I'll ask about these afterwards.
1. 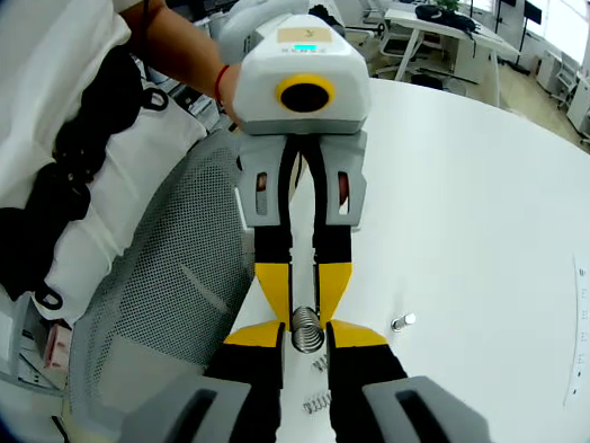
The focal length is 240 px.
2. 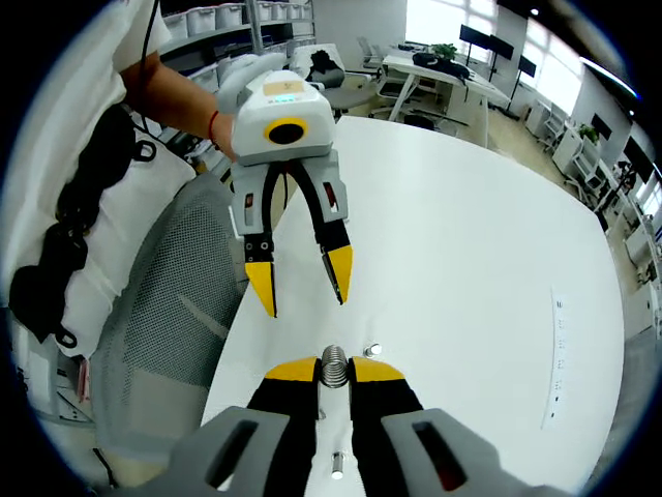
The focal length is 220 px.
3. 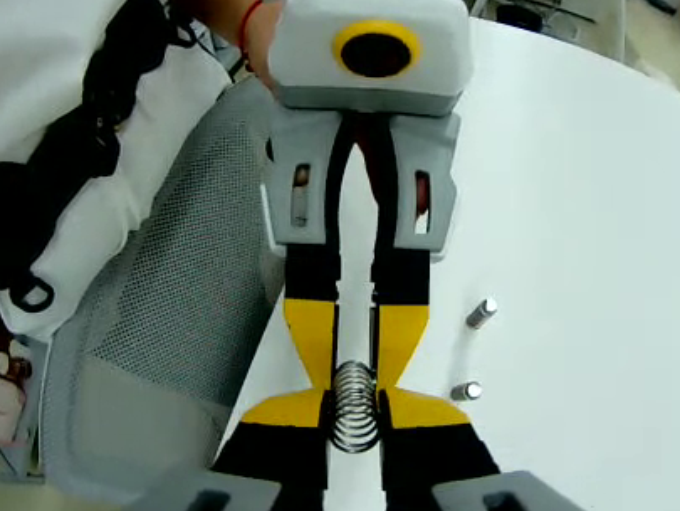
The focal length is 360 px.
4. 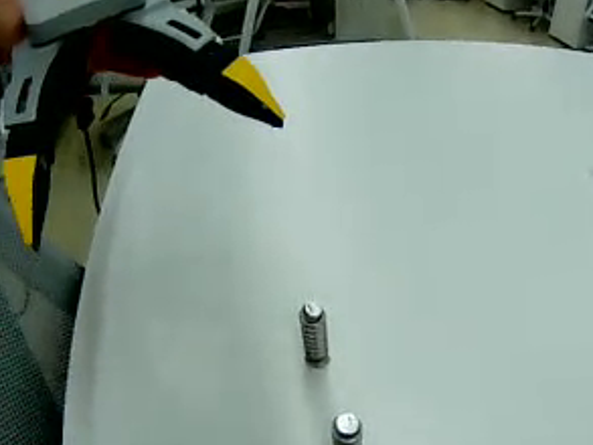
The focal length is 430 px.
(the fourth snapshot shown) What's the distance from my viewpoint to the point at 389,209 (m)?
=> 0.40 m
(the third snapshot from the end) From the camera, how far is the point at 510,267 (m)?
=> 0.32 m
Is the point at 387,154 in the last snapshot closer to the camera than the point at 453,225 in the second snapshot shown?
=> no
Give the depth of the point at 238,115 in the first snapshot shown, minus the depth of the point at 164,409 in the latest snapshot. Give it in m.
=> -0.14 m
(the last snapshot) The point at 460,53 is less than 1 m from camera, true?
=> yes
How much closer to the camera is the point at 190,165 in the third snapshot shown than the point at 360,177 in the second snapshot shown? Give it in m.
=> 0.12 m
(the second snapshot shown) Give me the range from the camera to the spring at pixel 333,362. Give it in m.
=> 0.10 m
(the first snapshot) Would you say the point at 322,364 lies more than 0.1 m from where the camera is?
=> yes
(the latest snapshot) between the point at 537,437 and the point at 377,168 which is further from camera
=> the point at 377,168
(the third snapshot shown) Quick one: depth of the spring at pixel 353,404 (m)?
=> 0.11 m
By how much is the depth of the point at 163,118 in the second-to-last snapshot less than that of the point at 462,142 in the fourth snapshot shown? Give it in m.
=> 0.25 m
